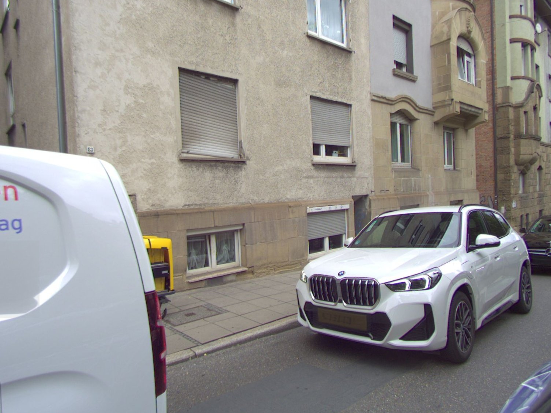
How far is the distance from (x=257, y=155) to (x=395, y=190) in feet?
20.0

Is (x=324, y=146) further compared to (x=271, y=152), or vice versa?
(x=324, y=146)

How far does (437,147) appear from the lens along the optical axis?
14.7 meters

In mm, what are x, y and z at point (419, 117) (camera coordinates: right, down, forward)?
(5192, -3104, 13699)

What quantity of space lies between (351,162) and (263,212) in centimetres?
372

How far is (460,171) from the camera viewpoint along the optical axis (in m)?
16.2

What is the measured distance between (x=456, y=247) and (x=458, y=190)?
1275 centimetres

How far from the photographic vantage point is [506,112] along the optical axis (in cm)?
2111

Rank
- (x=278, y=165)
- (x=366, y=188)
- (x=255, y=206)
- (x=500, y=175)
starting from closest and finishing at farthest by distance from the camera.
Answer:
(x=255, y=206)
(x=278, y=165)
(x=366, y=188)
(x=500, y=175)

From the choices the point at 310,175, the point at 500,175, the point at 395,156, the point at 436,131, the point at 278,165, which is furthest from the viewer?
the point at 500,175

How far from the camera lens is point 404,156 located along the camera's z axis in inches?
538

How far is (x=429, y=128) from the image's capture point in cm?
1421

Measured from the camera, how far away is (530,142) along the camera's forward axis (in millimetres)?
21569

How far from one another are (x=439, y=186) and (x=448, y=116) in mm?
2649

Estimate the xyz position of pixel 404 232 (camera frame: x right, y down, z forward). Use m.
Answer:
(2.10, 0.42, 6.14)

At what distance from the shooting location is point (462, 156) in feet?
54.1

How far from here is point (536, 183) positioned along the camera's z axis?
24376mm

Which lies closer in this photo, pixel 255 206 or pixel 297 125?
pixel 255 206

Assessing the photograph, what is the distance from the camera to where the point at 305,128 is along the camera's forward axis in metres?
9.25

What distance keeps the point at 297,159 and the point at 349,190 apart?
2.29 m

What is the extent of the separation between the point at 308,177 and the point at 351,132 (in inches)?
96.2

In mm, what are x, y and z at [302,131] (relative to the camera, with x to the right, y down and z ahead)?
(688, -1826, 9211)

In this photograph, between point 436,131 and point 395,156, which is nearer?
point 395,156
